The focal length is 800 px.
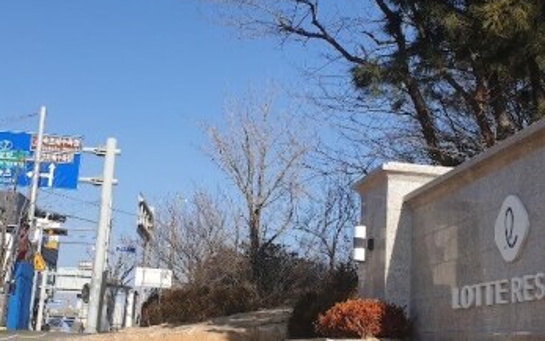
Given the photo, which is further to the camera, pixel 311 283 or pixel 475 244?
pixel 311 283

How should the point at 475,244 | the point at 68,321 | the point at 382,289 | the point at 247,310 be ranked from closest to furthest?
the point at 475,244, the point at 382,289, the point at 247,310, the point at 68,321

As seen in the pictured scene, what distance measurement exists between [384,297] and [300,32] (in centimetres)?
816

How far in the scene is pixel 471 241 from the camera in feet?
26.1

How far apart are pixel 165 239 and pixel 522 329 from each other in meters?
35.9

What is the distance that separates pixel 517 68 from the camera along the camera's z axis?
13.3 m

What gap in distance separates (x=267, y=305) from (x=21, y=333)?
12.6 m

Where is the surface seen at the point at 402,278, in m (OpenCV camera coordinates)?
(1.52, 1.28, 9.55)

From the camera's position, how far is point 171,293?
2601 centimetres

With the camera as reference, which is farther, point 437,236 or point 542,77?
point 542,77

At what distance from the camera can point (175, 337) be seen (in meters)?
19.8

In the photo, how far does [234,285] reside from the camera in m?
24.8

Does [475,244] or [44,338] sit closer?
[475,244]

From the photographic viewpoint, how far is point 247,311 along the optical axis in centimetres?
2318

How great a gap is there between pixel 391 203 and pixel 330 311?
162 centimetres

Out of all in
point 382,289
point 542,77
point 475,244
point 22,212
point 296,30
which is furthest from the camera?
point 22,212

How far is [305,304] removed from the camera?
48.7ft

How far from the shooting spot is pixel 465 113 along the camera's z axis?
52.7ft

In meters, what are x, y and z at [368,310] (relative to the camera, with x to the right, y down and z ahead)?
(1.02, 1.51, 8.69)

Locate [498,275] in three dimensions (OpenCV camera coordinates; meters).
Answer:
(1.99, 0.93, 7.27)

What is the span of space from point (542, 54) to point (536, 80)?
0.80 metres

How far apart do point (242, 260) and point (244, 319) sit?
545 cm

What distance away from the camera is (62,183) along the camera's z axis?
30.0m
